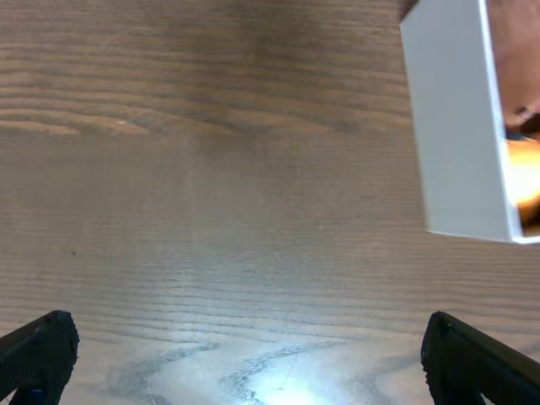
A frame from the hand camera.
sideways + vertical offset from gripper axis to the brown plush at (527, 21) right by 18.8 cm / up by 7.4 cm
What distance along the pointing axis separates the jaws from the brown plush at (527, 21)? 19.8 cm
